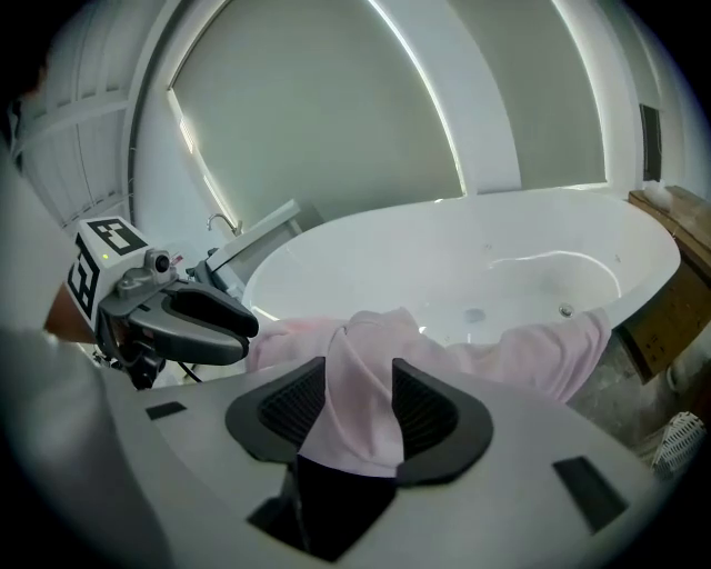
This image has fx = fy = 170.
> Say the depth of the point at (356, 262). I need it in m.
~0.654 m
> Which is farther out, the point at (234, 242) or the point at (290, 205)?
The point at (290, 205)
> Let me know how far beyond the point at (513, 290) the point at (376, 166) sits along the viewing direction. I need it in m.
~0.189 m
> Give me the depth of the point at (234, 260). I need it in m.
~0.509 m
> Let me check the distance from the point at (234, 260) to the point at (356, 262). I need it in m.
~0.446 m
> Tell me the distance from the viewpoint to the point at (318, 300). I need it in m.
~0.561 m
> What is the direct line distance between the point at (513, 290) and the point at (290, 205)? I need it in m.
~1.112 m
